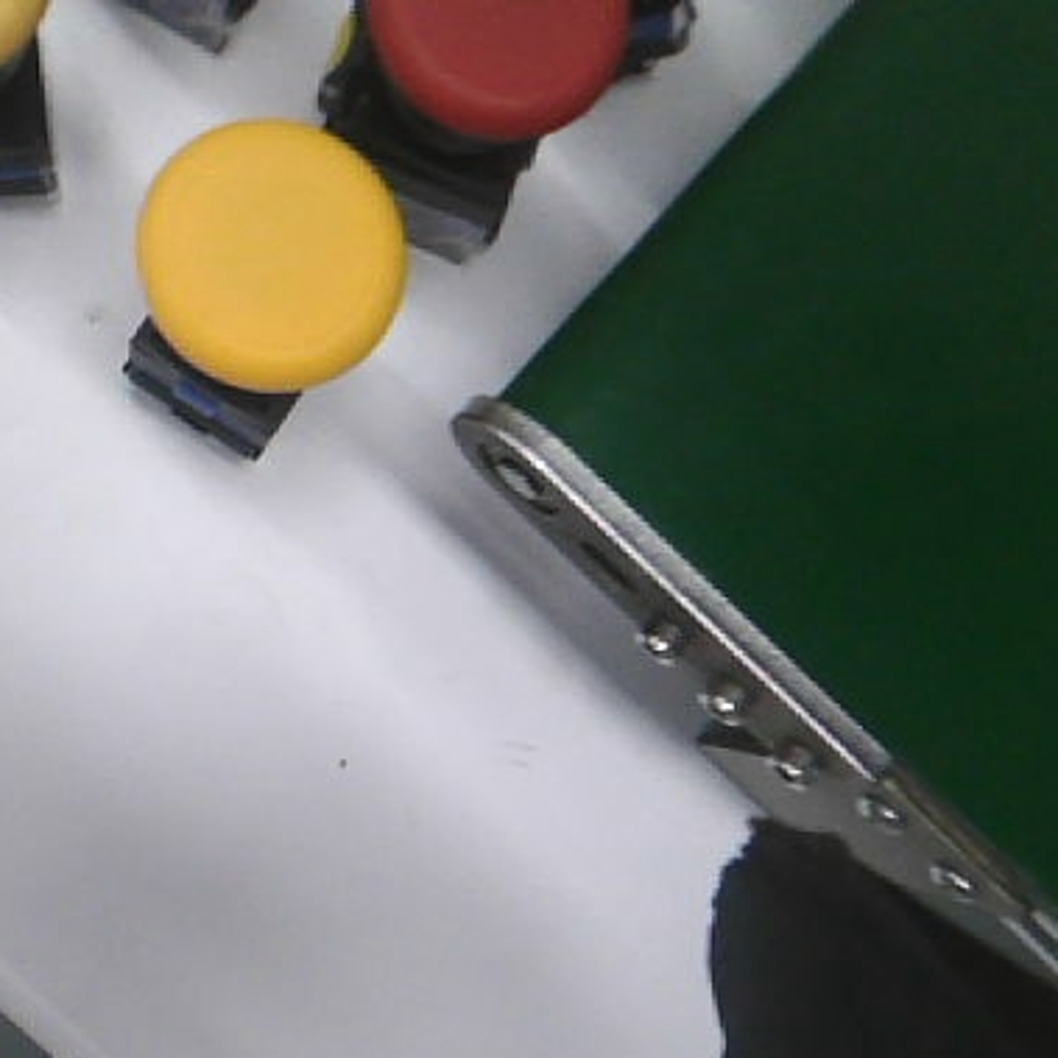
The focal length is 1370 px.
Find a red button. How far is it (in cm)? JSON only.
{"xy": [489, 68], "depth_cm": 19.6}
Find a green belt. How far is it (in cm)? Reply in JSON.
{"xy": [875, 434], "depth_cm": 20.7}
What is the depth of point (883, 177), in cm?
20.9
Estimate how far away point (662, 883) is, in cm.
27.4
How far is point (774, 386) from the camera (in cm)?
20.5
